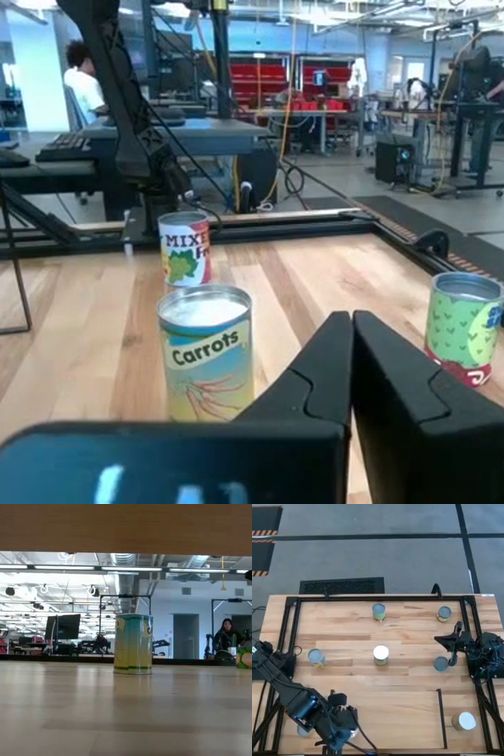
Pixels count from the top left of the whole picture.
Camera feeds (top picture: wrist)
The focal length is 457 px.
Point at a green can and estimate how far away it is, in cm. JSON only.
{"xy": [466, 329], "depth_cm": 38.2}
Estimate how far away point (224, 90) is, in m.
1.66
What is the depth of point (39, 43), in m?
4.02
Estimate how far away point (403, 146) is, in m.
4.74
